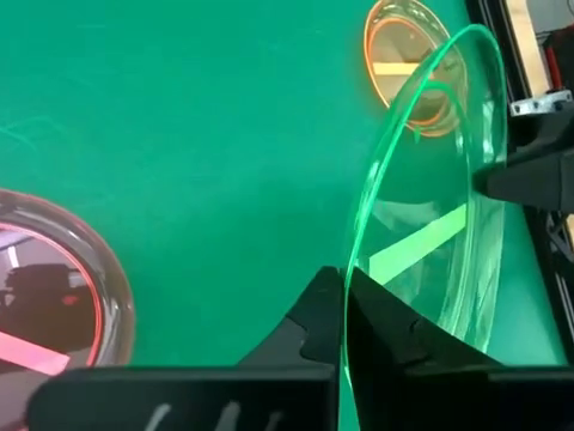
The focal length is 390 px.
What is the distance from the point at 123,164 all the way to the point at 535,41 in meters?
0.600

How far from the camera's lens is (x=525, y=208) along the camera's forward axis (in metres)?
0.510

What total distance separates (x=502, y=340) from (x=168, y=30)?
0.481 meters

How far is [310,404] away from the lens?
3.5 centimetres

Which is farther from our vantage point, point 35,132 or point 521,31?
point 521,31

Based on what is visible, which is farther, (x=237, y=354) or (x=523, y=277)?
(x=523, y=277)

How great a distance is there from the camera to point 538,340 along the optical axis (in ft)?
1.624

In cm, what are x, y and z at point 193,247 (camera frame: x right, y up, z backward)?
(-6.7, -2.3, -28.0)

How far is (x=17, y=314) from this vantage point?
0.735 feet

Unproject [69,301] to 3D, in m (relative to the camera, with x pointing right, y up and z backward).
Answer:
(-0.132, -0.052, -0.238)

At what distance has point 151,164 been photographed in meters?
0.273

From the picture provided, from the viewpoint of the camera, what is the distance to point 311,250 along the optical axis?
33.1 centimetres

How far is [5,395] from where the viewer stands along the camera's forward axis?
0.710ft

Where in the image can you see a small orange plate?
(407, 60)

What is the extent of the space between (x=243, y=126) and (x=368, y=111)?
141 mm

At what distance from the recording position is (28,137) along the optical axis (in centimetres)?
23.8

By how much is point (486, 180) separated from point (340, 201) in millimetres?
164

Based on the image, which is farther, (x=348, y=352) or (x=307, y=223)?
(x=307, y=223)
